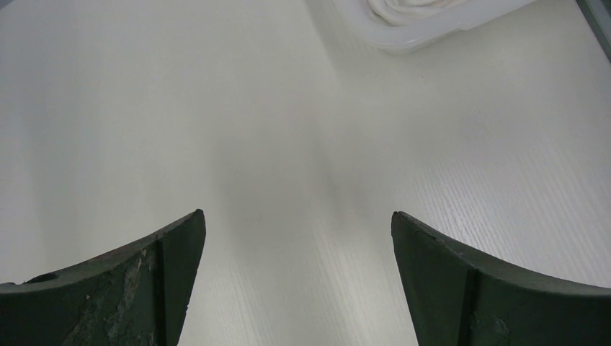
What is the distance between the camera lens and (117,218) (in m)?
0.37

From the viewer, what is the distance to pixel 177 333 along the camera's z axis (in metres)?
0.12

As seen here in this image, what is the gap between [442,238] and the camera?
0.354ft

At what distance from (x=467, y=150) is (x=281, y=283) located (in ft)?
0.70

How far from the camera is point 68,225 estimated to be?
386 mm

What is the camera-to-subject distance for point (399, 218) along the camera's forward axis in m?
0.14

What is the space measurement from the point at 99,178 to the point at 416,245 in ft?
1.30

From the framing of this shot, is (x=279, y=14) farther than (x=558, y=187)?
Yes

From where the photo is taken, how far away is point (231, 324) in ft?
1.04

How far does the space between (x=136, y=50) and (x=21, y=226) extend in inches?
10.97

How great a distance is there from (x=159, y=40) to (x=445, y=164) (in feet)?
1.16

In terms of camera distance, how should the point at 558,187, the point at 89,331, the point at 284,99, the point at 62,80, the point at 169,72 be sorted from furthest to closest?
the point at 62,80
the point at 169,72
the point at 284,99
the point at 558,187
the point at 89,331

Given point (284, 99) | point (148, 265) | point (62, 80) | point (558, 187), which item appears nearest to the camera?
point (148, 265)

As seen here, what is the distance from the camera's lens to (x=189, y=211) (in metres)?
0.34

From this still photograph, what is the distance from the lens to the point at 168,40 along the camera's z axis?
0.37 metres

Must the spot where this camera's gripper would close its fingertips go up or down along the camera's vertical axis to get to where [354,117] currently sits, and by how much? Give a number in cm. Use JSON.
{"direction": "up", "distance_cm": 7.6}

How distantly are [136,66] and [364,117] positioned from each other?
0.939 ft

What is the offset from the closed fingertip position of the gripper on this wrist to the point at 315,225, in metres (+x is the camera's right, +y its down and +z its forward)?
(0.014, 0.029, 0.155)

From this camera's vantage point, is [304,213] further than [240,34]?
No

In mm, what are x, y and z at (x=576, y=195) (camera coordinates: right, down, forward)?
(219, 17, 249)

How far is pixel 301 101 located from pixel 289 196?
0.10 metres

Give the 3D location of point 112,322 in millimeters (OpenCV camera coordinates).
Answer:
(-48, 36, 76)

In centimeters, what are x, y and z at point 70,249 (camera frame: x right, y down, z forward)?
(-29.3, 9.2, 38.2)

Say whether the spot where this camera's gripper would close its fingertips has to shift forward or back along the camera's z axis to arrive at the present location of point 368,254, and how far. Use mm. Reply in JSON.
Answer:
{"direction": "forward", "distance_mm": 139}

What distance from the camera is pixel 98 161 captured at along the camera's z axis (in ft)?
1.25

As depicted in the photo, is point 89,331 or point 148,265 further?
point 148,265

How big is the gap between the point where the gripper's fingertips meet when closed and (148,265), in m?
0.07
